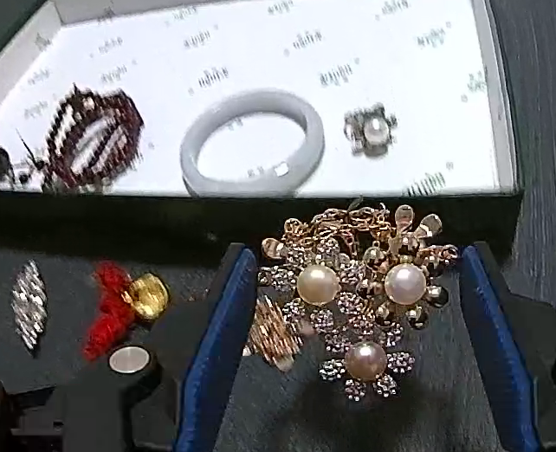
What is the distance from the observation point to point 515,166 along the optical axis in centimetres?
17.1

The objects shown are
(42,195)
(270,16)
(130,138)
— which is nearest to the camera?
(42,195)

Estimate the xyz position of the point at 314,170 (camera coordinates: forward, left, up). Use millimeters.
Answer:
(235, -16, 25)

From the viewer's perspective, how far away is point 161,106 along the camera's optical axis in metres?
0.292

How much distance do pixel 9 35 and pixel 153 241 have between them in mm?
237

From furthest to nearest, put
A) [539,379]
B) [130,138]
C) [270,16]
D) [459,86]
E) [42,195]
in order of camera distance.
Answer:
[270,16] > [130,138] > [459,86] > [42,195] > [539,379]

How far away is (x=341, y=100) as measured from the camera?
0.850 ft

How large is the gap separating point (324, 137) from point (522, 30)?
0.469 ft

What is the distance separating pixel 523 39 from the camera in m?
0.266

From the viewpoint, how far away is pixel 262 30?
12.50 inches

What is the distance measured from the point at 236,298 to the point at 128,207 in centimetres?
11.8

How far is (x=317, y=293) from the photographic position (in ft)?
0.384

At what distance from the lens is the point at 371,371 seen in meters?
0.115

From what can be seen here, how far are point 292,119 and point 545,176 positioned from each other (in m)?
0.123

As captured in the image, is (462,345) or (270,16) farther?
(270,16)

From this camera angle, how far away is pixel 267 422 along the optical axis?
0.571 feet

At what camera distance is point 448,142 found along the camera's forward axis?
8.90 inches

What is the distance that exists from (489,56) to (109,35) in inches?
10.59

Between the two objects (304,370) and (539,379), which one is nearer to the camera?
(539,379)

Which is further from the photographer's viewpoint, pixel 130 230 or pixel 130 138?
pixel 130 138

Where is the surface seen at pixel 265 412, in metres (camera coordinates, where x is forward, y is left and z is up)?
(0.176, 0.006, -0.064)

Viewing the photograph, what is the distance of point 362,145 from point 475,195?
0.081 metres

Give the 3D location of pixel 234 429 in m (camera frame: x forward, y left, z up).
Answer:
(0.175, 0.017, -0.071)
